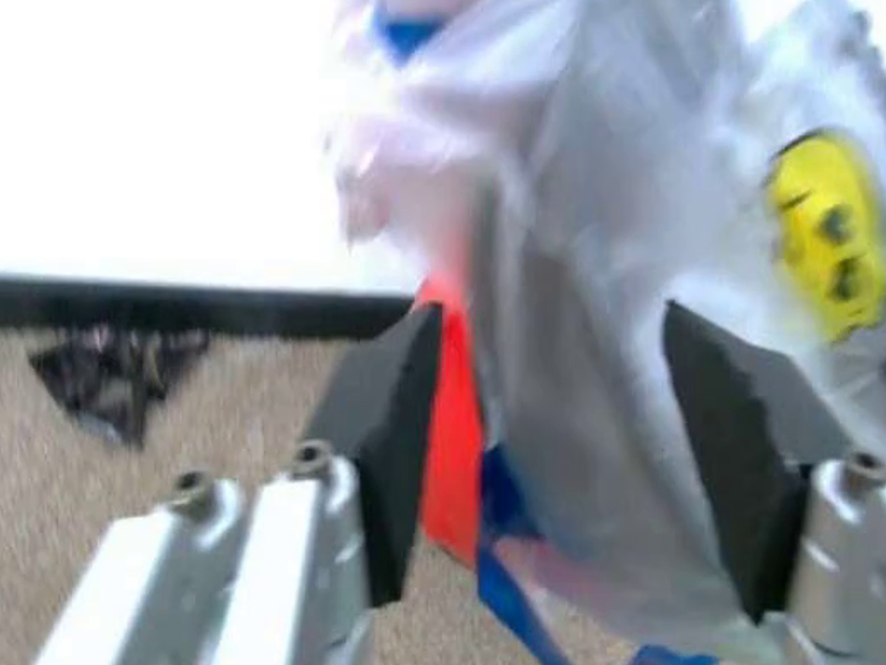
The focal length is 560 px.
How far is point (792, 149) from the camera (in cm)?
23.7
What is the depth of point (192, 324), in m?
0.520
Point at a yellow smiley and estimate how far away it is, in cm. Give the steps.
Position in the image: (825, 199)
Edge pixels: (781, 245), (880, 225)
Size in the image = √((880 − 781)² + (245 − 225)²) = 101 px
Real size ≈ 4.3 cm
Distance = focal length × real size / size in the image = 560 × 4.3 / 101 = 23.8 cm
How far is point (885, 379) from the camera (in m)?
0.263
